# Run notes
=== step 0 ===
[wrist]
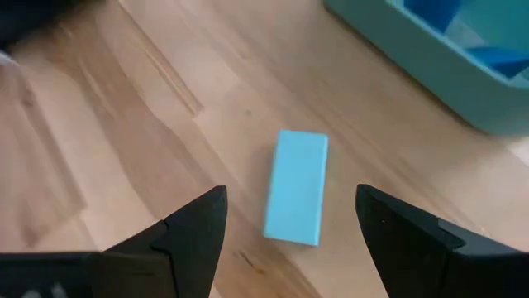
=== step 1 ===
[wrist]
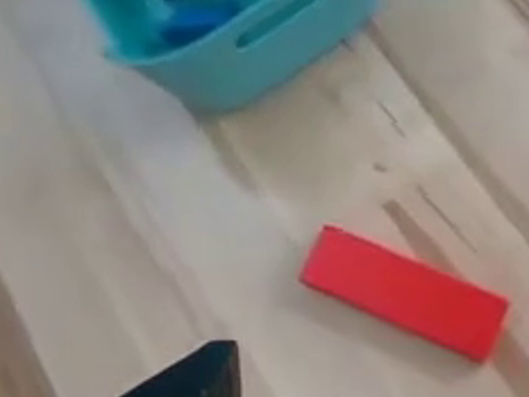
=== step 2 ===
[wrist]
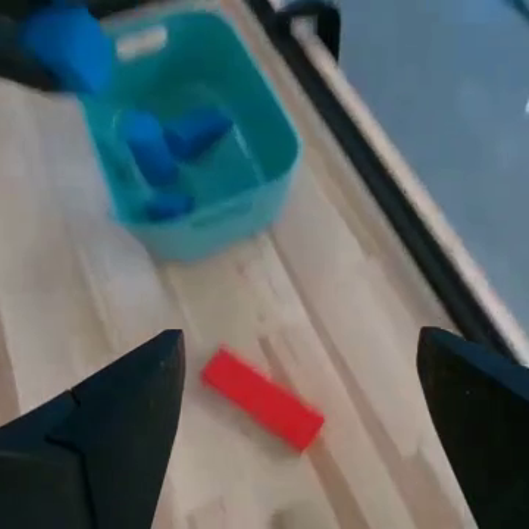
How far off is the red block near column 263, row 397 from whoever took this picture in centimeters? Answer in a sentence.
The camera depth at the red block near column 263, row 397 is 33 centimetres.
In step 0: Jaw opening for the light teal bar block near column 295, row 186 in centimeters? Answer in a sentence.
The width across the light teal bar block near column 295, row 186 works out to 3 centimetres.
